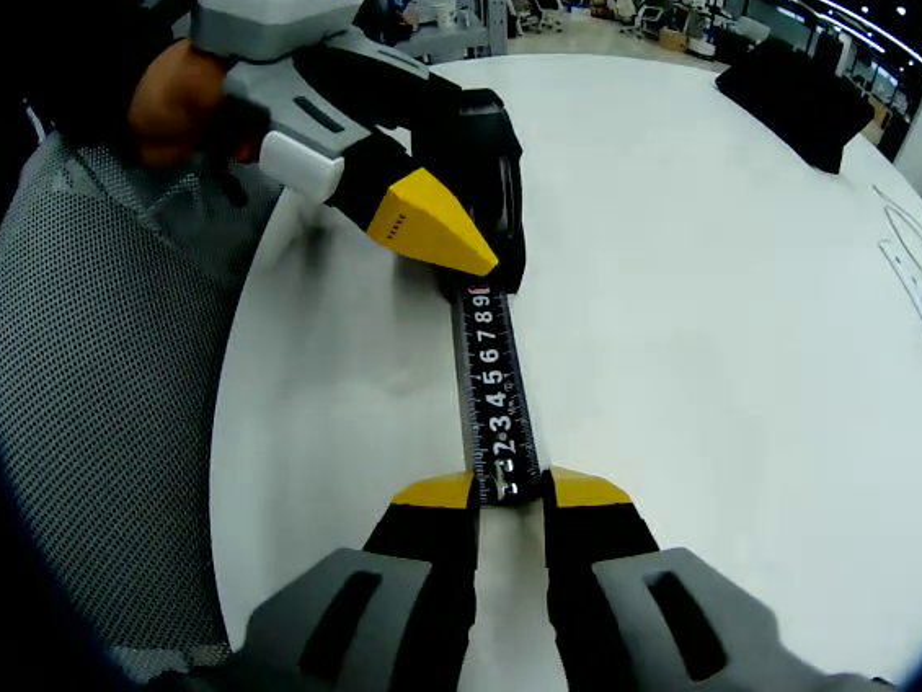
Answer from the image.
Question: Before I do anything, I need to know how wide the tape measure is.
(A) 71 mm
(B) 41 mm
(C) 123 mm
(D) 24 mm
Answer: D

